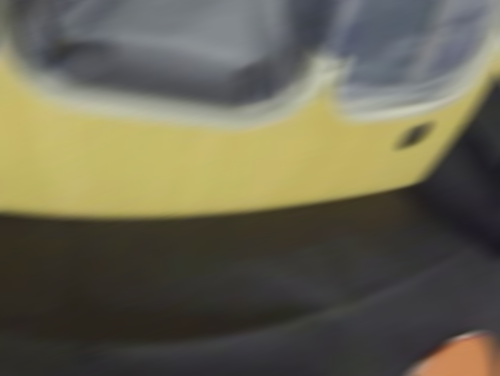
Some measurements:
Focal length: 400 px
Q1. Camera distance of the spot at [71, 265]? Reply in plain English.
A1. Maybe 20.3 inches.

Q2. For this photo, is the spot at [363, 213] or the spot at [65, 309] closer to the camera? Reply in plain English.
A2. The spot at [65, 309] is nearer.

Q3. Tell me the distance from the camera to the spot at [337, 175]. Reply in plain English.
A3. About 21.8 inches from the camera.

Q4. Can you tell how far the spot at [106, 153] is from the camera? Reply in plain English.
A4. 15.7 inches from the camera.

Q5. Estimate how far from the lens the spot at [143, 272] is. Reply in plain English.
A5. Around 21.3 inches.

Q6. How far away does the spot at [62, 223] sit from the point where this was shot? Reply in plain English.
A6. 21.6 inches or so.

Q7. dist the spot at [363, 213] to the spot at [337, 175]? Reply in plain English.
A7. Close to 3.5 inches.

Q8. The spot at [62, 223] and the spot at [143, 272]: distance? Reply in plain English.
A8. 5.6 inches or so.

